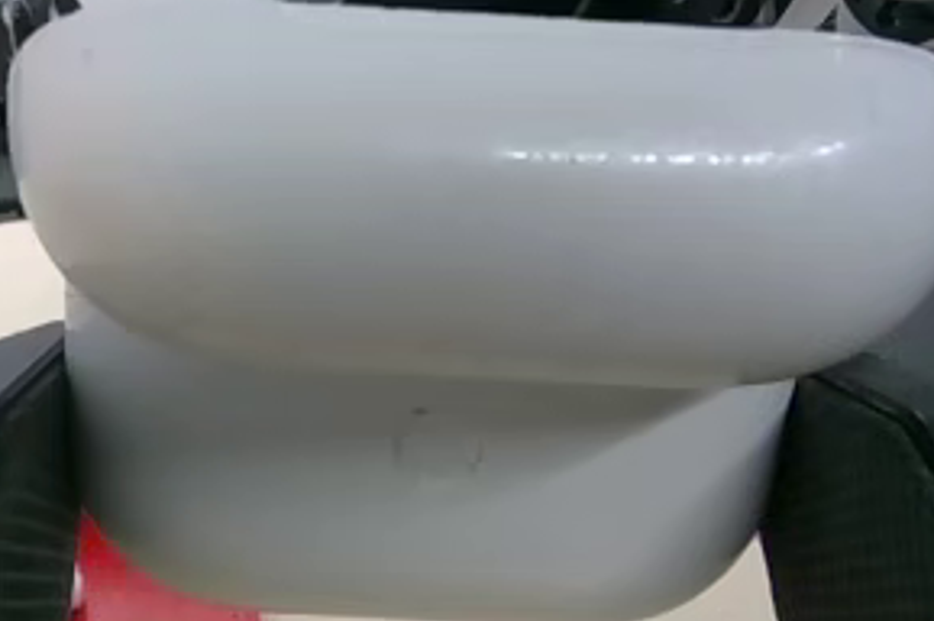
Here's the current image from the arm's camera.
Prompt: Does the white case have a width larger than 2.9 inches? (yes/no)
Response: No.

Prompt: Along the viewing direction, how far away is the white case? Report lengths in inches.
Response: ~2.7 inches.

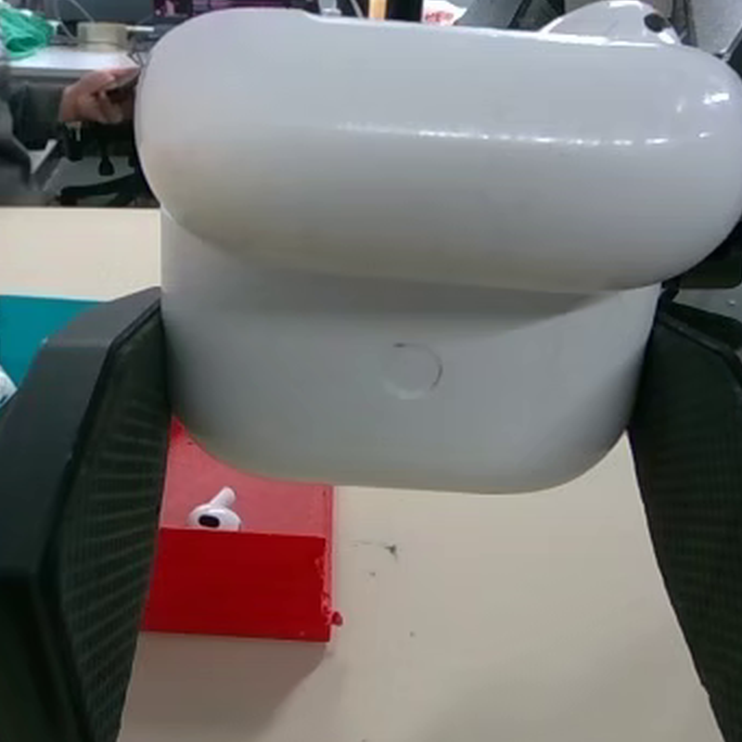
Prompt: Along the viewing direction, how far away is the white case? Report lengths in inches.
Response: ~3.0 inches.

